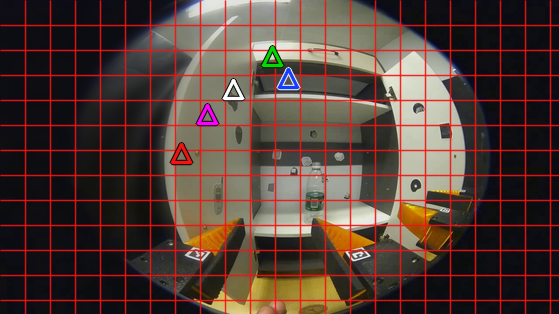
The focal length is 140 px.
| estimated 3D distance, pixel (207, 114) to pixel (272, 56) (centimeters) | 39.2 |
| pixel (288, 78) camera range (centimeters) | 47.9 |
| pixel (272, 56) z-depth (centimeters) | 34.1 |
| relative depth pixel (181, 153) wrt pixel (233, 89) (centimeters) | -11.0 |
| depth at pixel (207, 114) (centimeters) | 13.9 |
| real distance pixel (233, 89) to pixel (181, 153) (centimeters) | 17.6 |
